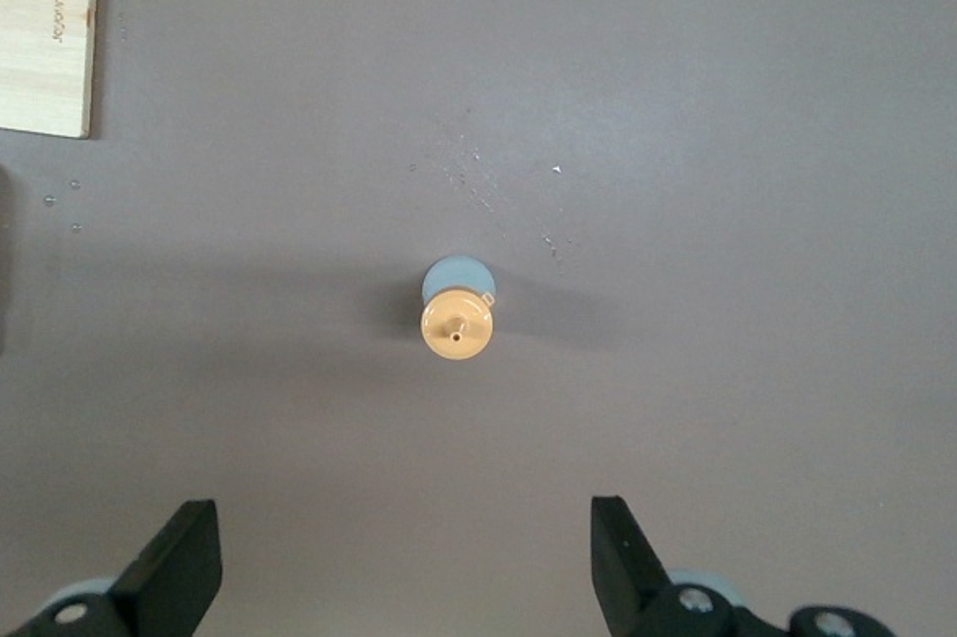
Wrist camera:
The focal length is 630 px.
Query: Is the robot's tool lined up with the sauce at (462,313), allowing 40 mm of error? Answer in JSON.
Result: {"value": true}
